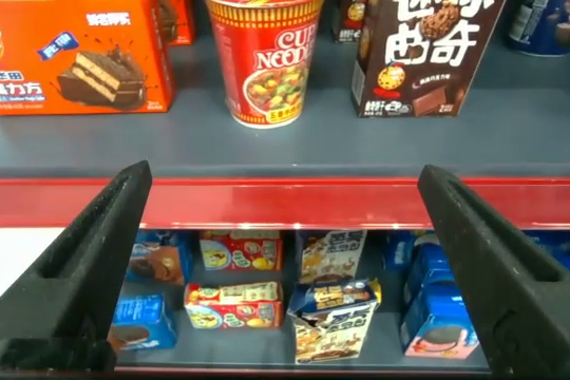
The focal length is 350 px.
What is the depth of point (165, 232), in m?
0.634
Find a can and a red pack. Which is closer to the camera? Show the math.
Can: pixel (263, 27), depth ≈ 23.5 cm
Red pack: pixel (240, 249), depth ≈ 67.0 cm
Compare the depths: 23.5 < 67.0
Closer: can
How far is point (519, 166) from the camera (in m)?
0.260
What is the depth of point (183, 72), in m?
0.396
